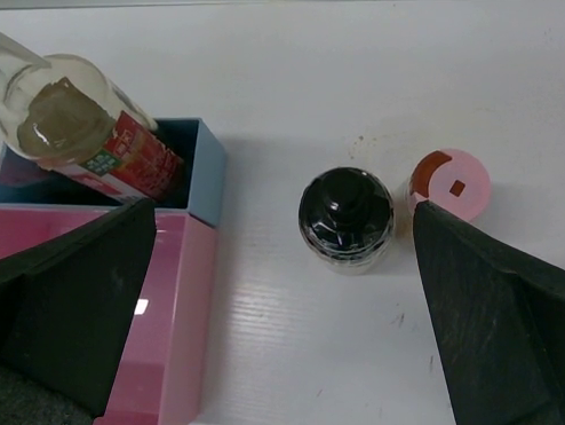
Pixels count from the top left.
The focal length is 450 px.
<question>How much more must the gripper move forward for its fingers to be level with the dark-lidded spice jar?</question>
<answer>Approx. 51 millimeters</answer>
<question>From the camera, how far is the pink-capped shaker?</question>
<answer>Approx. 270 millimeters</answer>
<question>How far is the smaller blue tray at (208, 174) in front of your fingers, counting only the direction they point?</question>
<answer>Approx. 137 millimeters</answer>
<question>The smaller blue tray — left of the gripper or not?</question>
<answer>Yes</answer>
